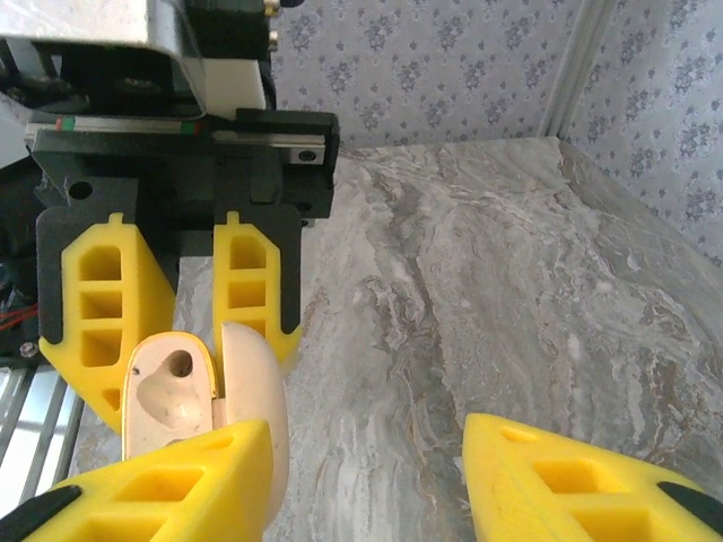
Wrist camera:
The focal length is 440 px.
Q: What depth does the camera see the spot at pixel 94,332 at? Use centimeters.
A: 12.2 cm.
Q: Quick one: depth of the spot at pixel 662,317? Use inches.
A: 18.7 in.
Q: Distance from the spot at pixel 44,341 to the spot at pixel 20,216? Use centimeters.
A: 30.6 cm.
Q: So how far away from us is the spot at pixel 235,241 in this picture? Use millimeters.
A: 134 mm.
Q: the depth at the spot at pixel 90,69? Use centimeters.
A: 11.8 cm.
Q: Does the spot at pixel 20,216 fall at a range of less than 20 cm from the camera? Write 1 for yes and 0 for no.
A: 0
